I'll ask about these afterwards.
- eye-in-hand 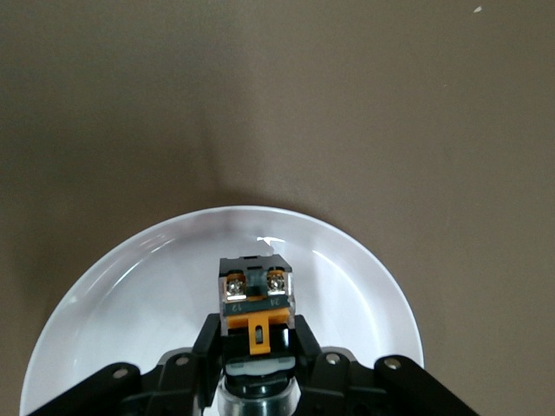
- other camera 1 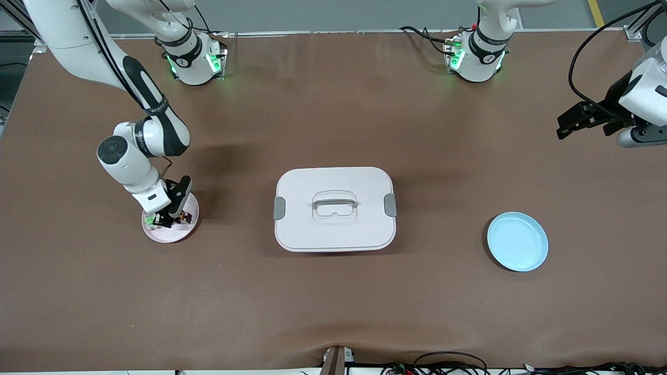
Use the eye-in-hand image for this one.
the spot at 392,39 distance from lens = 6.7 inches.
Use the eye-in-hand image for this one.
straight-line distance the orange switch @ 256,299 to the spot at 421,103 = 5.2 inches.
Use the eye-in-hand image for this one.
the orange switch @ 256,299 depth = 5.1 inches.
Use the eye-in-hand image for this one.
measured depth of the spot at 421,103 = 7.0 inches.
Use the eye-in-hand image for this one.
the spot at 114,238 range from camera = 6.0 inches.
